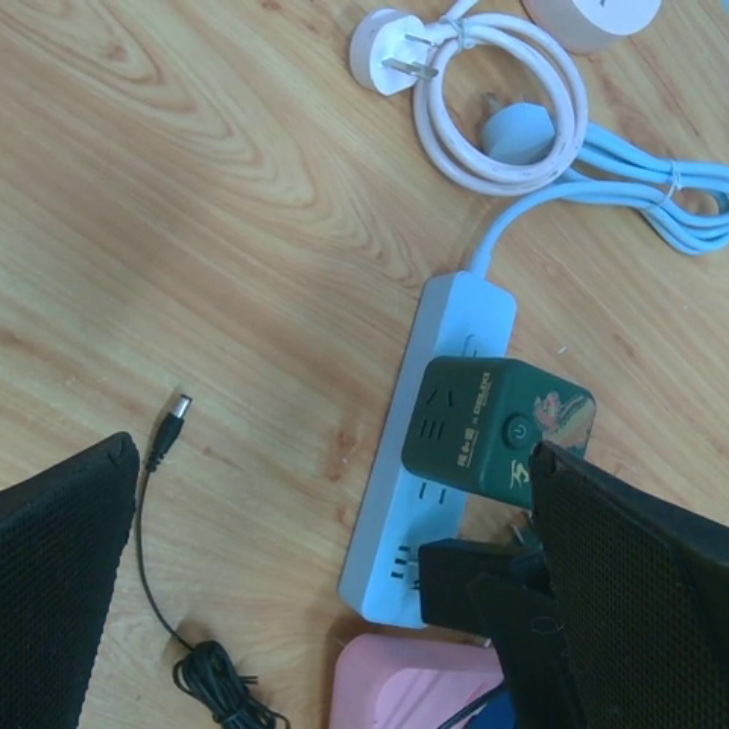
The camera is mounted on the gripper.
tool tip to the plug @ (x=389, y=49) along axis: 23 centimetres
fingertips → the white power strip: 17 centimetres
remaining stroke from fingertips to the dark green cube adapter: 7 centimetres
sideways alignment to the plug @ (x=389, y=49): right: 2 centimetres
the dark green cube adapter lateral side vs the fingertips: right
